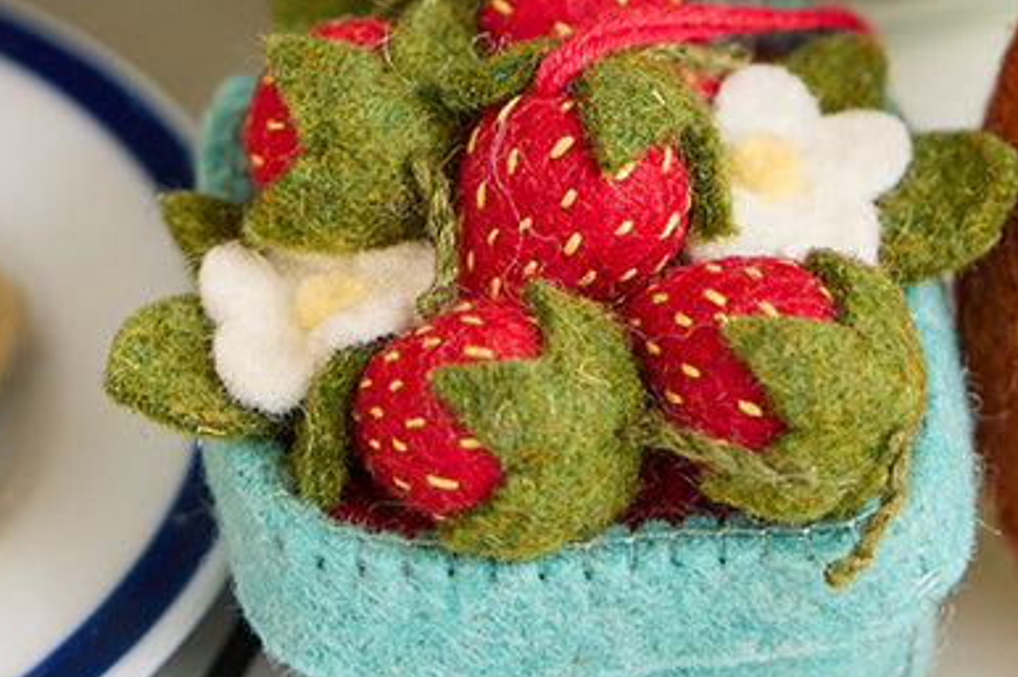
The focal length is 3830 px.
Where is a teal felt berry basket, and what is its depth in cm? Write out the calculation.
Location: (607, 622)
Edges: (267, 649), (948, 591)
Size in pixels = sqrt((948 - 267)^2 + (649 - 591)^2) = 683 px
Real size: about 5.2 cm
Depth = focal length * real size / size in pixels = 3830 * 5.2 / 683 = 29.2 cm
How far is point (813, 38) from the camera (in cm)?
32.0
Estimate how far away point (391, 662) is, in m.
0.289
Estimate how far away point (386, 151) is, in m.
0.288
